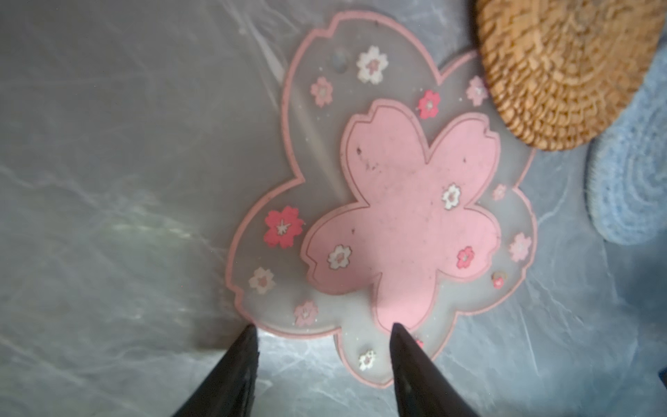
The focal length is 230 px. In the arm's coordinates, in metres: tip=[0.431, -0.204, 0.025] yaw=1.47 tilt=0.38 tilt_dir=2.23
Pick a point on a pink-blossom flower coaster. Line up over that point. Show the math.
Pink-blossom flower coaster: at (380, 239)
Going straight down, the gripper lands at: (316, 322)
Gap right in the picture ~ 0.029 m
Gap up in the picture ~ 0.033 m
Picture right, in the arm's axes = (cos(yaw), sin(yaw)) = (cos(1.47), sin(1.47)) = (0.101, 0.995)
Picture up, in the arm's axes = (-sin(yaw), cos(yaw)) = (-0.995, 0.101)
Move = gap right * picture right + gap up * picture up = 0.029 * (0.101, 0.995) + 0.033 * (-0.995, 0.101) = (-0.030, 0.032) m
Goal = tip + move = (0.431, -0.204) + (-0.030, 0.032) = (0.401, -0.172) m
Length of the move = sqrt((-0.030)**2 + 0.032**2) = 0.044 m
Lined up before the move (within 0.02 m)? 0.044 >= 0.02, so no
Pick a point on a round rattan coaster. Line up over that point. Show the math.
Round rattan coaster: at (568, 52)
Going straight down, the gripper lands at: (316, 322)
Gap right in the picture ~ 0.113 m
Gap up in the picture ~ 0.108 m
Picture right, in the arm's axes = (cos(yaw), sin(yaw)) = (cos(1.47), sin(1.47)) = (0.101, 0.995)
Picture up, in the arm's axes = (-sin(yaw), cos(yaw)) = (-0.995, 0.101)
Move = gap right * picture right + gap up * picture up = 0.113 * (0.101, 0.995) + 0.108 * (-0.995, 0.101) = (-0.096, 0.123) m
Goal = tip + move = (0.431, -0.204) + (-0.096, 0.123) = (0.335, -0.081) m
Length of the move = sqrt((-0.096)**2 + 0.123**2) = 0.156 m
Lined up before the move (within 0.02 m)? 0.156 >= 0.02, so no
